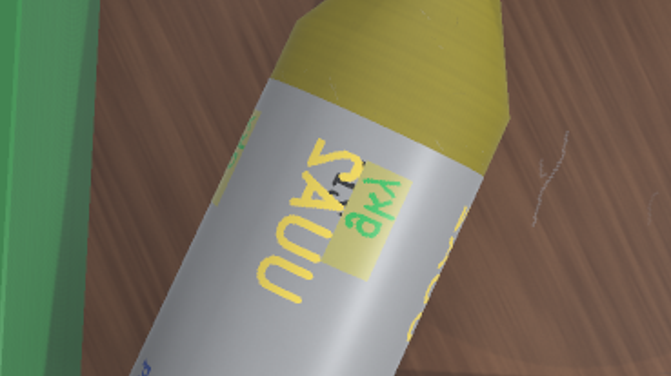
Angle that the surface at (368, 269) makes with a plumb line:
64°
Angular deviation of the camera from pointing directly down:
3°
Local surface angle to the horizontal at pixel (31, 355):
90°
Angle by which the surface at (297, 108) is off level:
37°
